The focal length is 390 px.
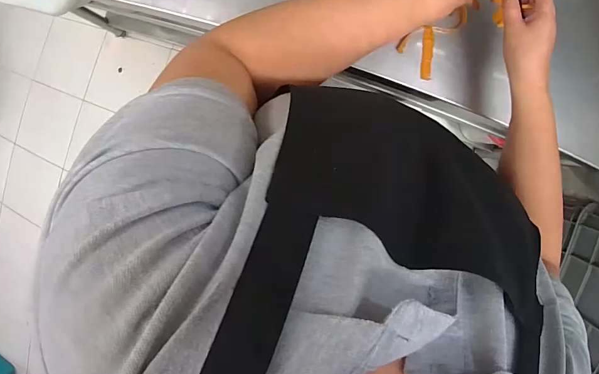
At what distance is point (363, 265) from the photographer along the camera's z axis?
0.173 metres

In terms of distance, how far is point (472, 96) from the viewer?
480mm

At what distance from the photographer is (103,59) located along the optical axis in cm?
127.2

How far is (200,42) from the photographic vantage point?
0.298 meters

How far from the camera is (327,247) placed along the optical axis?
0.594 feet

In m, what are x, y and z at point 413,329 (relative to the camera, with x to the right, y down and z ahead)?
(0.051, 0.063, 0.155)

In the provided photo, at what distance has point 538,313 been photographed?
8.08 inches

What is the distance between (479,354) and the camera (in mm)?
181

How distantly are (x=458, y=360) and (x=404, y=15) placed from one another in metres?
0.303

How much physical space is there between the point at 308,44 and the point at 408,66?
21.1 cm

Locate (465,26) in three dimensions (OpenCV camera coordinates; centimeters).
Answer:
(23.7, -20.6, 46.2)

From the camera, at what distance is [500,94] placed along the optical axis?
0.472 metres

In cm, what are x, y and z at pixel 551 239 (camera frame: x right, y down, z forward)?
(27.5, 6.9, 35.0)

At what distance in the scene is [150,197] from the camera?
6.31 inches
